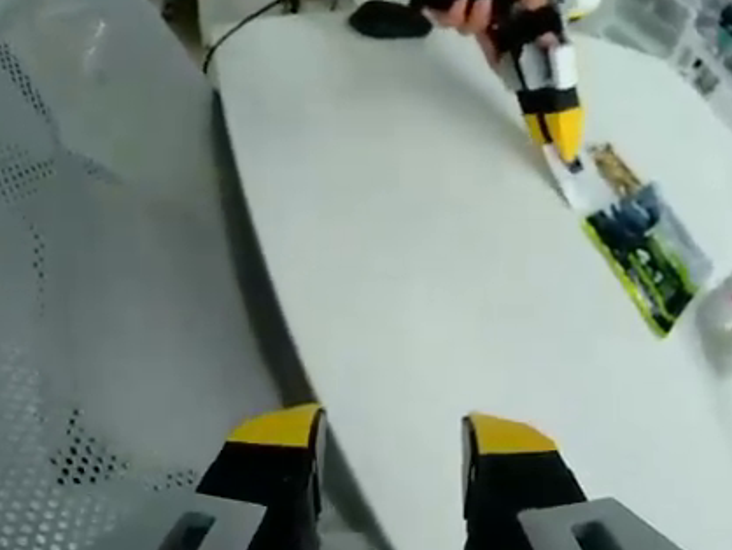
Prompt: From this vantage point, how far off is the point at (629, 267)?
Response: 9.5 inches

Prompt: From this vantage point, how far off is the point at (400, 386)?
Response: 7.2 inches

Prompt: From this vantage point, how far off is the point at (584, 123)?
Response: 13.2 inches

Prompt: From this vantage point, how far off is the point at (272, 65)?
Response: 11.5 inches

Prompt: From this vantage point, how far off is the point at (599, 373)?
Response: 7.8 inches

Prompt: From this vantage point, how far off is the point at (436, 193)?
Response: 9.7 inches

